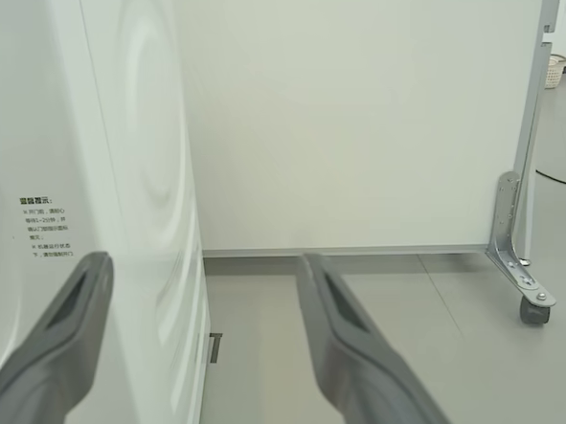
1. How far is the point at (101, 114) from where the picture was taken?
It's roughly 31.6cm from the lens.
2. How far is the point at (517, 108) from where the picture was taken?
It's roughly 96.8cm from the lens.
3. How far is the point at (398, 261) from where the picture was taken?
It's roughly 117.0cm from the lens.
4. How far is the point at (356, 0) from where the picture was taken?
It's roughly 86.5cm from the lens.
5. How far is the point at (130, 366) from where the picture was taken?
It's roughly 35.1cm from the lens.
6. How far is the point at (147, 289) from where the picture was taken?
It's roughly 41.4cm from the lens.
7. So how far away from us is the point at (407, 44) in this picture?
Around 90.2cm.
